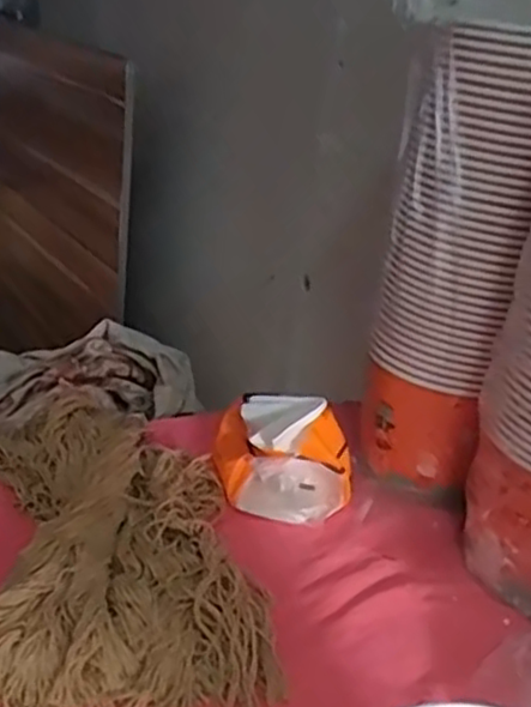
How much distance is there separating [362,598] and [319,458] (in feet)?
0.447

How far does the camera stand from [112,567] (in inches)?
23.31

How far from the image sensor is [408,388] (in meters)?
0.765

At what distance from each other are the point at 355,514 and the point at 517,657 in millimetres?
179

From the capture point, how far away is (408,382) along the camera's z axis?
762 millimetres

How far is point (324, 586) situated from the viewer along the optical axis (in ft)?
2.182

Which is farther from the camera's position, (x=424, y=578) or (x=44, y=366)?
(x=44, y=366)

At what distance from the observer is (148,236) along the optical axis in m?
1.779

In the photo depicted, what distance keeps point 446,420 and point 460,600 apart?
0.168 metres

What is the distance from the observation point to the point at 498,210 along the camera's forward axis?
663mm

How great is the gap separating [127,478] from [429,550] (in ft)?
0.911

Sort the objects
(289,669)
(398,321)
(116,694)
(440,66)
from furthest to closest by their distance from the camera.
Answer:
1. (398,321)
2. (440,66)
3. (289,669)
4. (116,694)

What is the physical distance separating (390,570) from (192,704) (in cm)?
22.6

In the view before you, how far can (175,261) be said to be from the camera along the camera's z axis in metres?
1.802

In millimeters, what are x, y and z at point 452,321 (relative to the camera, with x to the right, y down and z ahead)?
(162, -27, 704)

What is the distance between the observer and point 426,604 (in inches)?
25.68

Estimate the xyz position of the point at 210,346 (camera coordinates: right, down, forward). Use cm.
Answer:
(-12.3, -1.4, 179.3)

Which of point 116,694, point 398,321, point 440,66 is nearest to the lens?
point 116,694

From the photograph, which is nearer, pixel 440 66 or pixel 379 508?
pixel 440 66

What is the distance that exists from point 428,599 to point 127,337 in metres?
0.877

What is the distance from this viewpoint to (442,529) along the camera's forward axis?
0.748 metres

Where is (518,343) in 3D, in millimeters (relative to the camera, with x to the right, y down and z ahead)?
(196, -8, 630)
